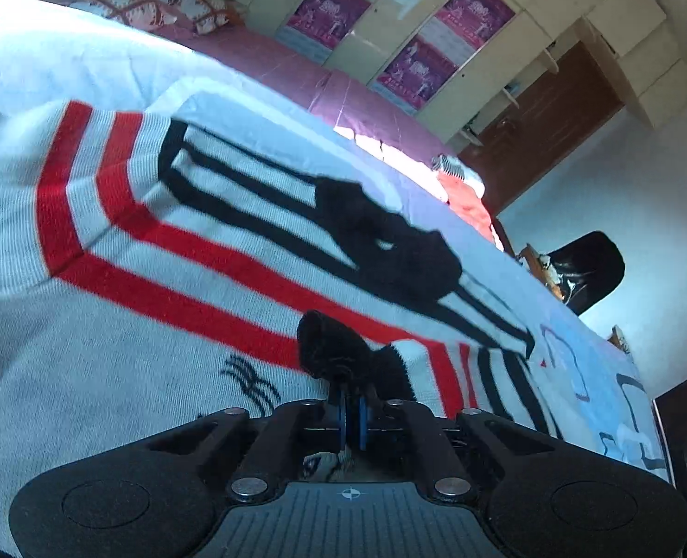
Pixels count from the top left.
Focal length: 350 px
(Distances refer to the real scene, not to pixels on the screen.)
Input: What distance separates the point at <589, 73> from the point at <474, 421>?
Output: I get 362.2 centimetres.
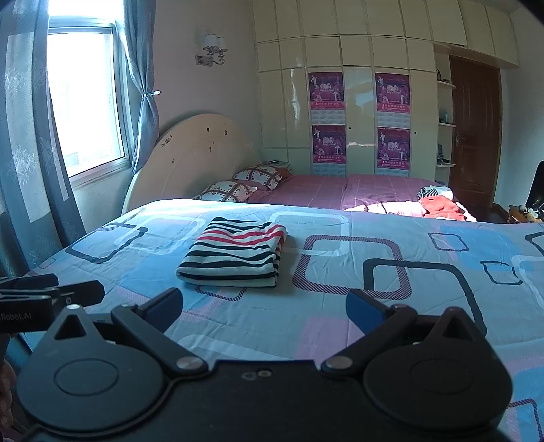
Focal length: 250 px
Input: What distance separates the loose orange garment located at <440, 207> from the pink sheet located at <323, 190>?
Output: I get 95.8 centimetres.
